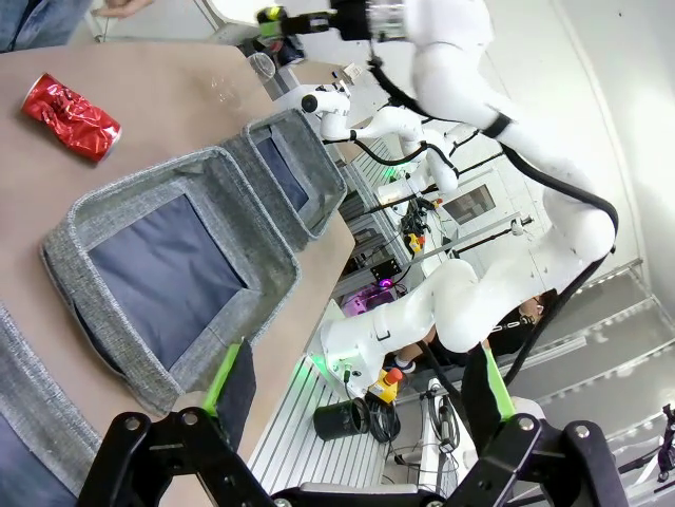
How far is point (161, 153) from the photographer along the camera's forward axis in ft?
1.644

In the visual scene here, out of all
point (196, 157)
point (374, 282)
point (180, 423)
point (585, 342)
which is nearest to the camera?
point (180, 423)

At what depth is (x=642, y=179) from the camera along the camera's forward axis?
268.8 centimetres

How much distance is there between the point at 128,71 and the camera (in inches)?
18.92

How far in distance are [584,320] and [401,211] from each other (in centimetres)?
249.4

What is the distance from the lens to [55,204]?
0.324 meters

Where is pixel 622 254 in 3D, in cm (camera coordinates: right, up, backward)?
(302.6, 4.9, -336.1)

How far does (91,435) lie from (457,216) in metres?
3.146

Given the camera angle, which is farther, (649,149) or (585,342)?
(585,342)

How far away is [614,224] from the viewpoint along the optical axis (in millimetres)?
512

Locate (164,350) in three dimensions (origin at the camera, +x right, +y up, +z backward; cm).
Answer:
(-19.6, -10.1, -38.5)

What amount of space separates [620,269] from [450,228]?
2253 millimetres

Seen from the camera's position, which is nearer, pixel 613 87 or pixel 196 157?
pixel 196 157

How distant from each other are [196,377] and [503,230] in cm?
330.1

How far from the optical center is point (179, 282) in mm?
444

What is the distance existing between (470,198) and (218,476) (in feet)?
10.373

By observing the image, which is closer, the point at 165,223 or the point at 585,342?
the point at 165,223

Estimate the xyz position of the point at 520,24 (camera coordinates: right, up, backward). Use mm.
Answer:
(1621, 2116, -2763)

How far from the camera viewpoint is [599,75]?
8.612 ft

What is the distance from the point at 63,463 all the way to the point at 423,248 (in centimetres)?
215.7

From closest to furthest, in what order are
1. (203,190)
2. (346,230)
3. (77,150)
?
(77,150) → (203,190) → (346,230)

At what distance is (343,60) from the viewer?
330.0 centimetres

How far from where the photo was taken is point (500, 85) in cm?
305.9
